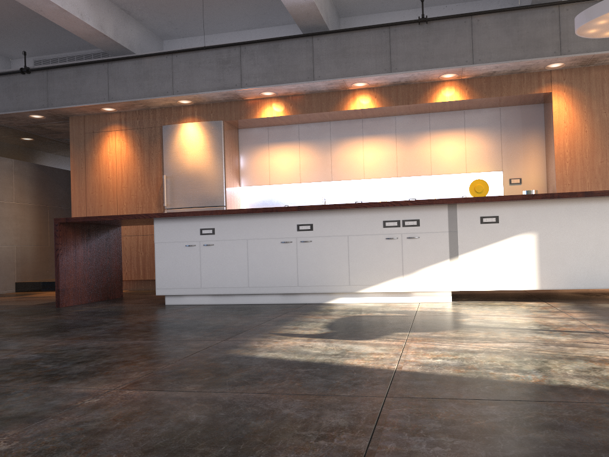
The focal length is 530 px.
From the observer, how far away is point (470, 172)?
7441 mm

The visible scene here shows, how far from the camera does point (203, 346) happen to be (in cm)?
303

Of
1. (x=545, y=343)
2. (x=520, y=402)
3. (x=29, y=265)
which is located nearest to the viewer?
(x=520, y=402)

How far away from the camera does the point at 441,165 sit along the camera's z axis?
7523 mm

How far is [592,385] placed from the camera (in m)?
1.96

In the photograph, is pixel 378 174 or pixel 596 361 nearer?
pixel 596 361

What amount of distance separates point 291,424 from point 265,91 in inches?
244

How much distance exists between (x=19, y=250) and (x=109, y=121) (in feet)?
8.67

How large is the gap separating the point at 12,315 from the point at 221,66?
4.03 m

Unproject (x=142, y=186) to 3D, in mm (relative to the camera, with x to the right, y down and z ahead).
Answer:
(-2772, -803, 7912)

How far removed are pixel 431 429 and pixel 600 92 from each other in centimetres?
638

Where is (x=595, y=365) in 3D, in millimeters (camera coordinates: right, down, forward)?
(1163, 541, 2279)

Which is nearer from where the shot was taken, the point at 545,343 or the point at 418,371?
the point at 418,371

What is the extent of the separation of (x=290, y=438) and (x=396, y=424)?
331 mm

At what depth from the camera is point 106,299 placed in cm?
642

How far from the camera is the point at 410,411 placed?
1.72 m

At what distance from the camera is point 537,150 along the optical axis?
286 inches

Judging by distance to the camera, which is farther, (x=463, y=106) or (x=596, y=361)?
(x=463, y=106)

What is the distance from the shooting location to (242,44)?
6983mm

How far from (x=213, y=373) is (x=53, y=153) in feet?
29.1

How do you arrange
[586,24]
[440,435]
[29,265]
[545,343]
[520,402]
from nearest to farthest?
[440,435] → [520,402] → [545,343] → [586,24] → [29,265]

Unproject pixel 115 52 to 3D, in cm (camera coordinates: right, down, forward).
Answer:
(-306, -271, 759)

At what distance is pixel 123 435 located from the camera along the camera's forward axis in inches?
62.2
